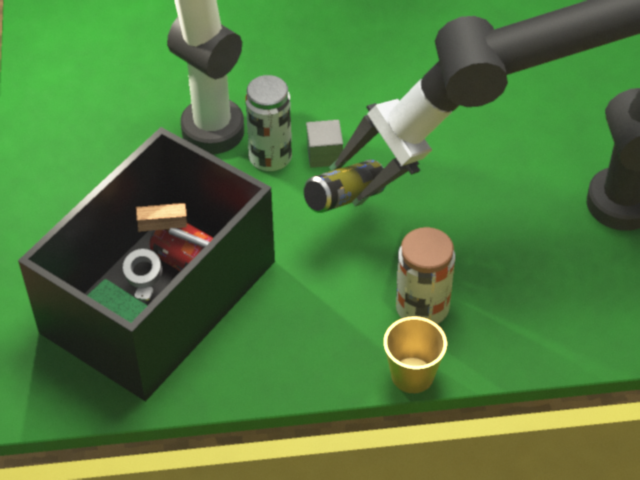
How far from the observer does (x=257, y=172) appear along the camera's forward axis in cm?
218.6

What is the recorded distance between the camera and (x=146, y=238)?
6.889 feet

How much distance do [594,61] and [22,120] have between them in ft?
3.127

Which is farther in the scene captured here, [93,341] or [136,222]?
[136,222]

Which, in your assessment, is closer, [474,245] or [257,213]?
[257,213]

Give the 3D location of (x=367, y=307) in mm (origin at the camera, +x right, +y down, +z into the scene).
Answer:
(69, 98, 2021)

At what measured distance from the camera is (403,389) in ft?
6.317

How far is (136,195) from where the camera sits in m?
2.029

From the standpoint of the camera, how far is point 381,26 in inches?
94.23

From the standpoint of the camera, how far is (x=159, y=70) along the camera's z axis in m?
2.329

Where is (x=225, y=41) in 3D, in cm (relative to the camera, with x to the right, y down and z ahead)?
(-13.9, -29.3, 205.0)

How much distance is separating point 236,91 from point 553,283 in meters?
0.625

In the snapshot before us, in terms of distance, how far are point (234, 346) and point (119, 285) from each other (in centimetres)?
20.3

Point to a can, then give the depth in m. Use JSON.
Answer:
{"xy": [340, 186], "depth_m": 1.982}

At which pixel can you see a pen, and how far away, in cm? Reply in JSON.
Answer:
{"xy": [187, 237], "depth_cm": 199.7}

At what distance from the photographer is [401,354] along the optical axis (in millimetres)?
1949

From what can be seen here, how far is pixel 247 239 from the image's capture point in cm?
195.5

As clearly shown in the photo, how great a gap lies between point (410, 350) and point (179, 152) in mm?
438
